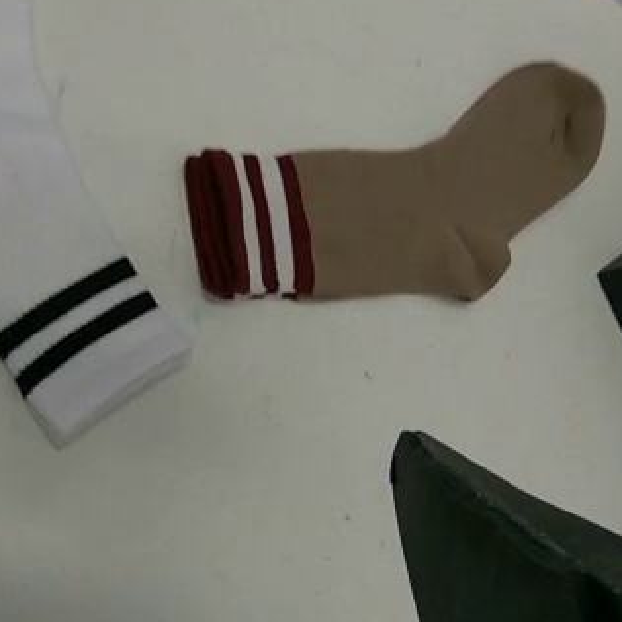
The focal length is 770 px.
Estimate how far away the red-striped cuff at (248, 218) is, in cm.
39.3
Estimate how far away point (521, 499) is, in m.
0.11
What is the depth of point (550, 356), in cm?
47.4
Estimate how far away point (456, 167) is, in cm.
44.6
